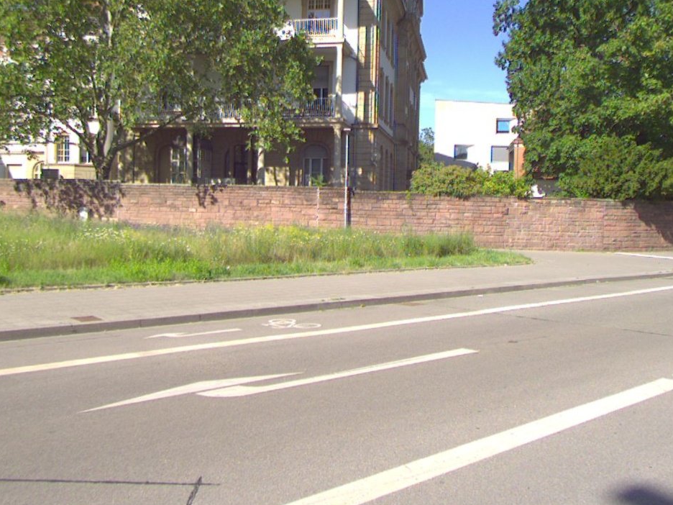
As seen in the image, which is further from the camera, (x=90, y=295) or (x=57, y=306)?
(x=90, y=295)

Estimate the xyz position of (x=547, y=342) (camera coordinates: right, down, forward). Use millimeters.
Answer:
(2621, 1069, 9271)

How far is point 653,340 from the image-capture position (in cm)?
967

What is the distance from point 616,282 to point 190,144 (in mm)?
28248

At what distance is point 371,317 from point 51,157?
63024 mm

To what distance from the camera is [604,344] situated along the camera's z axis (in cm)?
929

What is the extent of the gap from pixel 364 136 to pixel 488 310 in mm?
30782

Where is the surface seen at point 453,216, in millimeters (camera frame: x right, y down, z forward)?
(4872, -1478, 30618)

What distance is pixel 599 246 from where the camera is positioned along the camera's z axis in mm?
32752

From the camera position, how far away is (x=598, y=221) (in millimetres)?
32729

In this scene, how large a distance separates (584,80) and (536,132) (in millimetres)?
20235

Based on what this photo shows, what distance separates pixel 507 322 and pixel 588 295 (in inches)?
198

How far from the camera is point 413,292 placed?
46.1 feet

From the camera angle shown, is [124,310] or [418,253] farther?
[418,253]

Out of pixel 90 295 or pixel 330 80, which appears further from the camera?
pixel 330 80

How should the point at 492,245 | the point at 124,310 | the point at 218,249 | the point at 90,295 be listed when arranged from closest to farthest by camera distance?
the point at 124,310, the point at 90,295, the point at 218,249, the point at 492,245

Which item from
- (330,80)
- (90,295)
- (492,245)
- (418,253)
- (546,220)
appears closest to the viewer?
(90,295)

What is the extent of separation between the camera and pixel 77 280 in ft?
40.0

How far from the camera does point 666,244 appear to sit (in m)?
35.1

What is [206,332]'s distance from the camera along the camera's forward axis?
9290 millimetres

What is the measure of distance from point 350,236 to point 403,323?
984 cm

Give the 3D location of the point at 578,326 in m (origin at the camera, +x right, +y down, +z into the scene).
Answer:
(3.49, 1.02, 10.79)

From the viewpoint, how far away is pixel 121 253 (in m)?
14.6
